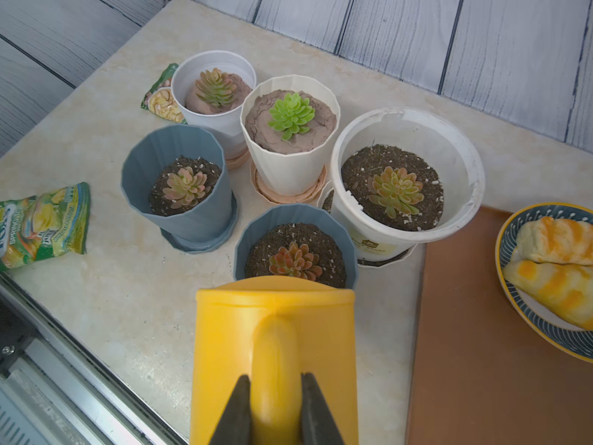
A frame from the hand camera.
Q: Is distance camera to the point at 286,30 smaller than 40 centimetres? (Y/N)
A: N.
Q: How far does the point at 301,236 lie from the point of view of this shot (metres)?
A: About 0.316 metres.
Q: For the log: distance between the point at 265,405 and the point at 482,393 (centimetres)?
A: About 39.5 centimetres.
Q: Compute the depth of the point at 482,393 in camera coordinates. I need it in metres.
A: About 0.334 metres.
